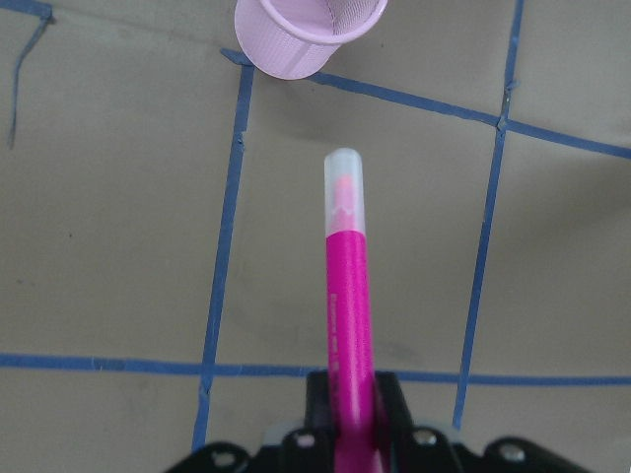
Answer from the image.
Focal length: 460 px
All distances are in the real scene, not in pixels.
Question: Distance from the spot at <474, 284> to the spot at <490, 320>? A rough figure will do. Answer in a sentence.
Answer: The spot at <490, 320> and the spot at <474, 284> sit about 41 mm from each other.

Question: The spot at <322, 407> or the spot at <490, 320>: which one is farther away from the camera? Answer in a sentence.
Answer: Of the spot at <322, 407> and the spot at <490, 320>, the more remote from the camera is the spot at <490, 320>.

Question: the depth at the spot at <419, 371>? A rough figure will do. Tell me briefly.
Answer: The camera depth at the spot at <419, 371> is 423 mm.

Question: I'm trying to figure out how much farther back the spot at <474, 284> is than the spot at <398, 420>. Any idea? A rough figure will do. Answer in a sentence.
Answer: Taking the spot at <398, 420> as the reference, the spot at <474, 284> is farther away by 310 mm.

